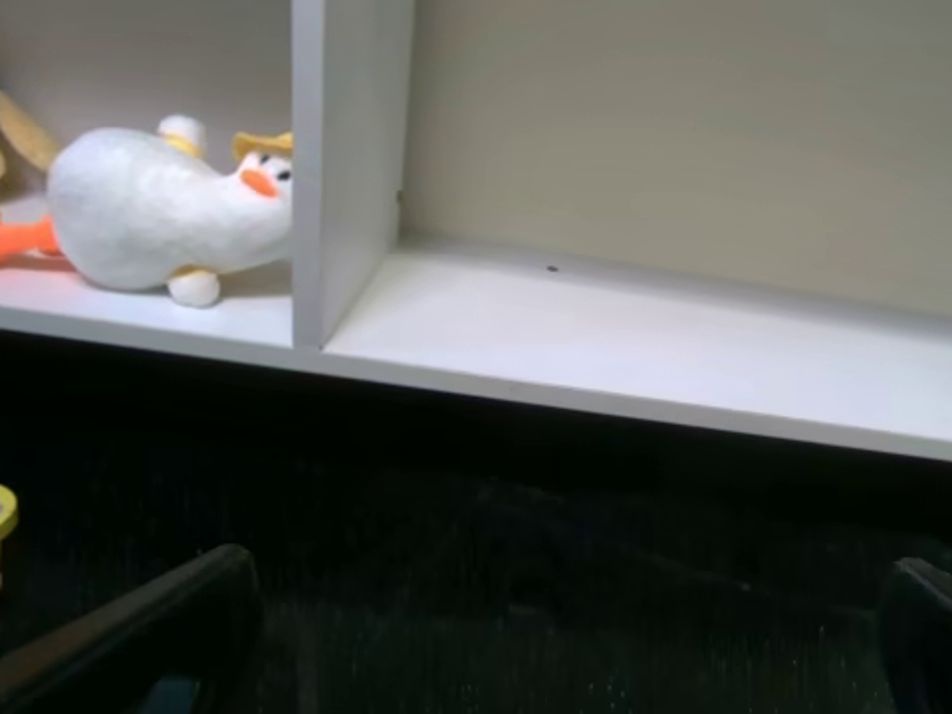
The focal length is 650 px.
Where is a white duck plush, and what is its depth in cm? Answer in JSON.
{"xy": [169, 225], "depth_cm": 30.5}
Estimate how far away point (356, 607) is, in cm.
28.8
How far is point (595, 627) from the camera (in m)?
0.30
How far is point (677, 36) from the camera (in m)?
0.43
